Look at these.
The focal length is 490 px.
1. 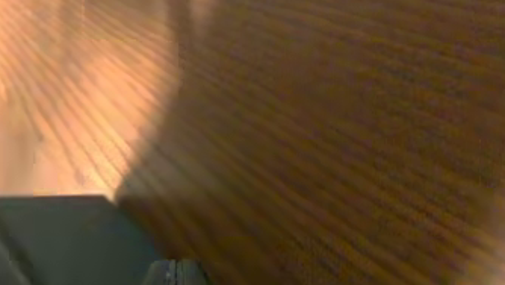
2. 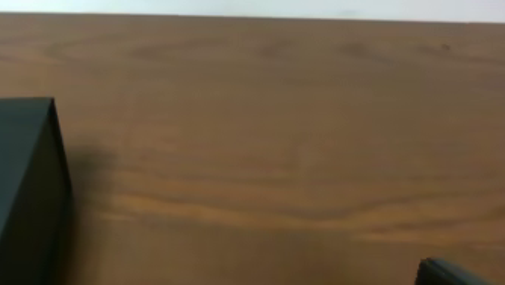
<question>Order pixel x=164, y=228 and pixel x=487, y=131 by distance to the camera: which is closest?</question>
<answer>pixel x=164, y=228</answer>
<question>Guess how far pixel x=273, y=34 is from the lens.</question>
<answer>roughly 57.3 cm</answer>
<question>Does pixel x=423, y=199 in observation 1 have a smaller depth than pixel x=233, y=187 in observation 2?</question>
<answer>yes</answer>
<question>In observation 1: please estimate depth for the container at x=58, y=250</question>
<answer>roughly 25.0 cm</answer>
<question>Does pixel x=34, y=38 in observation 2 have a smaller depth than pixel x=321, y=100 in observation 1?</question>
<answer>no</answer>
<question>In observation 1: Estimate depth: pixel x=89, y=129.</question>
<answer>roughly 35.0 cm</answer>
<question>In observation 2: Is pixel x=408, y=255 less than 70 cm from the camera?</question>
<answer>yes</answer>
